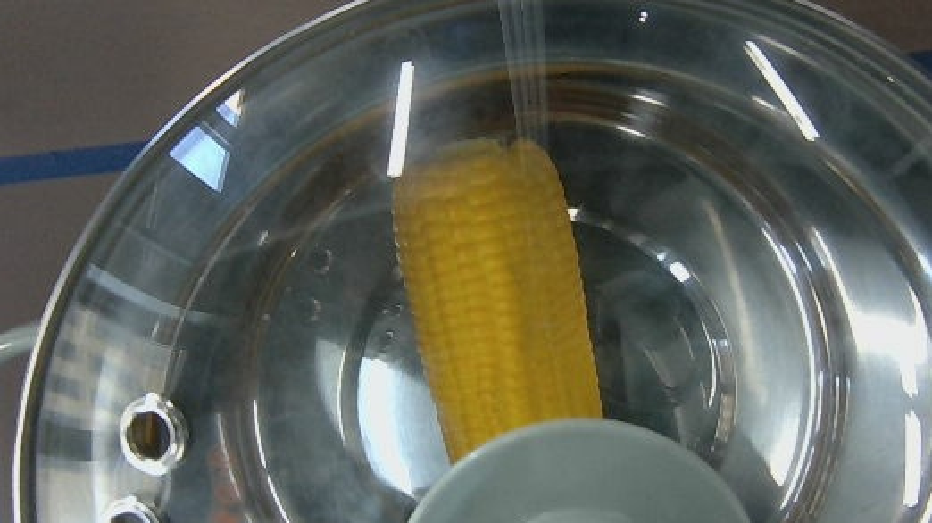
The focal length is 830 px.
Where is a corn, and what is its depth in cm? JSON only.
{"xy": [484, 238], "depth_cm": 21.7}
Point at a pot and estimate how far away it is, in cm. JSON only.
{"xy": [832, 290], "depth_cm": 24.1}
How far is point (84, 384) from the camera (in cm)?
17.9
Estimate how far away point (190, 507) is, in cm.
21.1
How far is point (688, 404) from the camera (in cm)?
28.9
